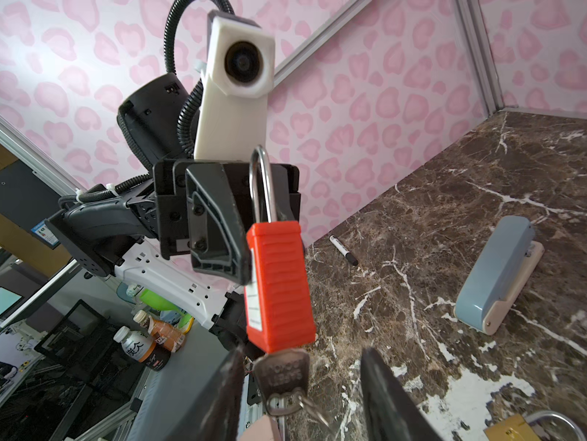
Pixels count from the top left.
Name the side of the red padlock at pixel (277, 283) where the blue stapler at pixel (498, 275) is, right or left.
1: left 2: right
2: right

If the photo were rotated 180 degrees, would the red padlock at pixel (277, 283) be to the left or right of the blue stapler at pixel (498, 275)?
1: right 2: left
1: right

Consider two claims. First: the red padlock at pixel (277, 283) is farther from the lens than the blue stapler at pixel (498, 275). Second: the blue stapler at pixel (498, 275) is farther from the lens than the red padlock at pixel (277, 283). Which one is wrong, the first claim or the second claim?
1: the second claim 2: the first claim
2: the first claim

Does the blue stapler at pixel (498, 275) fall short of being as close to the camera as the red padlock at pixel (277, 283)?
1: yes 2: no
1: yes

